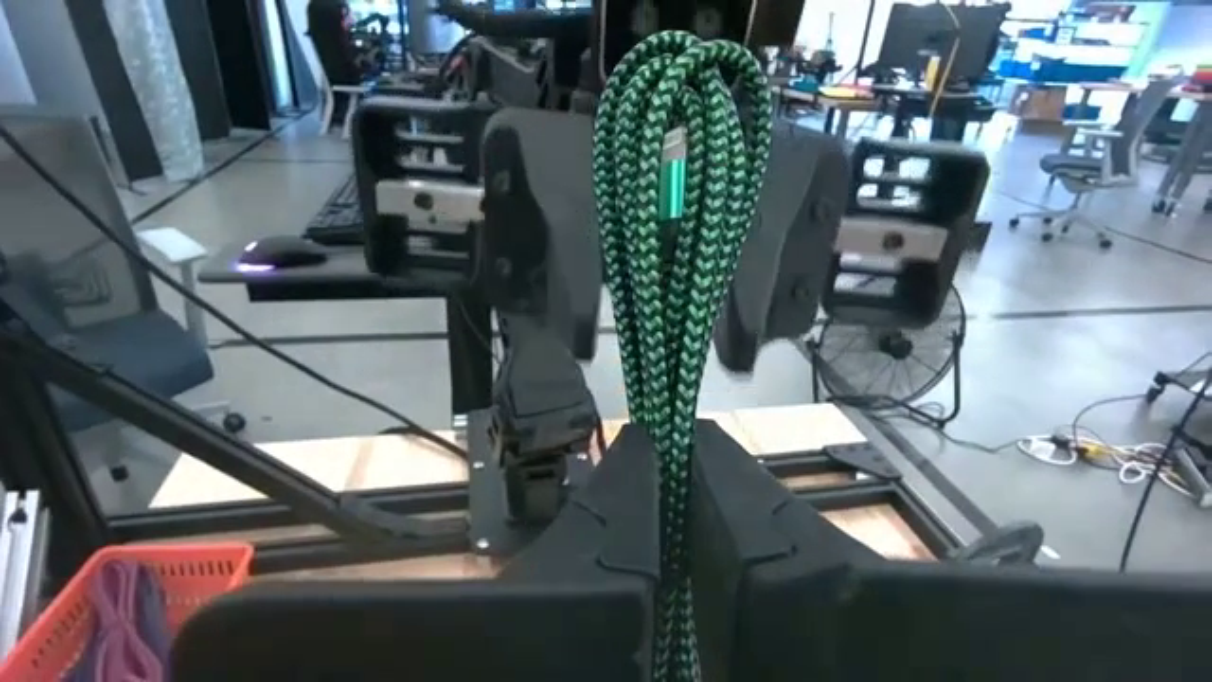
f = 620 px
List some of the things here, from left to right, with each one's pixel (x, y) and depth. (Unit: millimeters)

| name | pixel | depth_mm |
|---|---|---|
| gray office chair | [63, 277] | 1666 |
| purple rope | [122, 654] | 365 |
| orange plastic basket | [190, 574] | 461 |
| black computer mouse | [286, 251] | 935 |
| gray office chair | [1108, 160] | 4526 |

